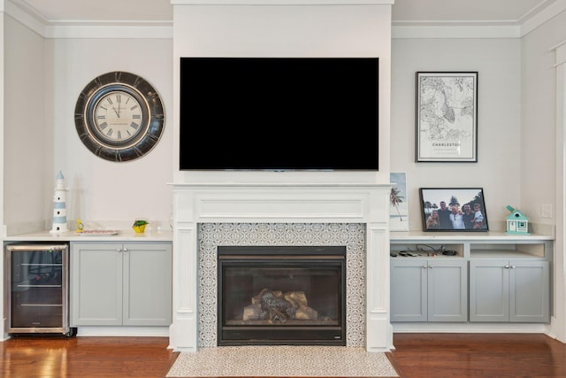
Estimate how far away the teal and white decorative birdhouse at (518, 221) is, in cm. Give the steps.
Edge pixels: (509, 205), (509, 233)
Actual span ≈ 24.9 cm
Span in the image = 233 - 205 = 28 px
Focal length ≈ 470 px
Depth = focal length × actual span / span in the image = 470 × 24.9 / 28 = 418.0 cm
